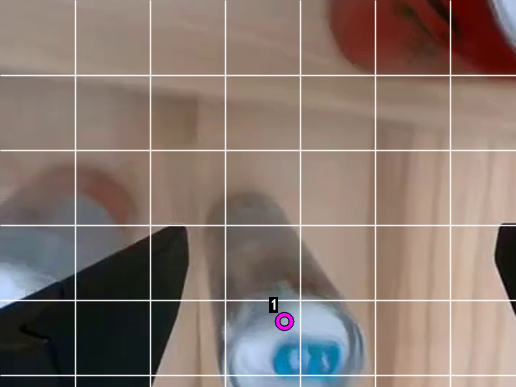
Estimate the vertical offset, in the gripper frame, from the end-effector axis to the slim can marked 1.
Down by 0.05 m
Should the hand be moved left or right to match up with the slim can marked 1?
Left
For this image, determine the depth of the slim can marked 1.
0.15 m
